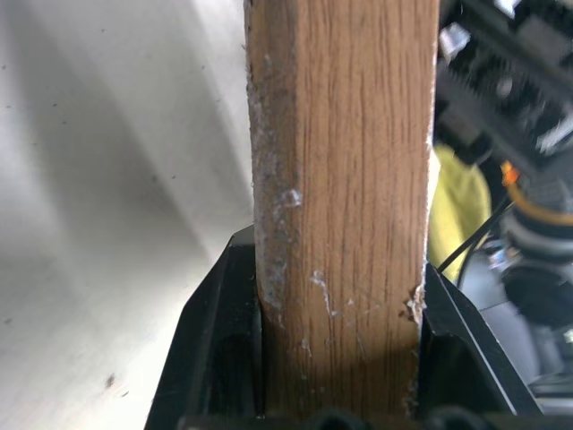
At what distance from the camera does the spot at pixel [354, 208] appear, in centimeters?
around 5.8 cm
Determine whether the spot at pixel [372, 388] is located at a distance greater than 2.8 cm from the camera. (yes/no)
yes
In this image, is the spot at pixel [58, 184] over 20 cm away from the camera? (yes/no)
no
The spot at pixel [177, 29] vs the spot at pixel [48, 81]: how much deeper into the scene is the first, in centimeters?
around 5.7 cm
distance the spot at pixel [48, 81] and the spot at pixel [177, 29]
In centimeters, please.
around 8.0 cm
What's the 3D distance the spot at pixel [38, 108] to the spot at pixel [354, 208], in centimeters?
around 11.6 cm
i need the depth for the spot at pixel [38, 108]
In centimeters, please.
around 11.7 cm
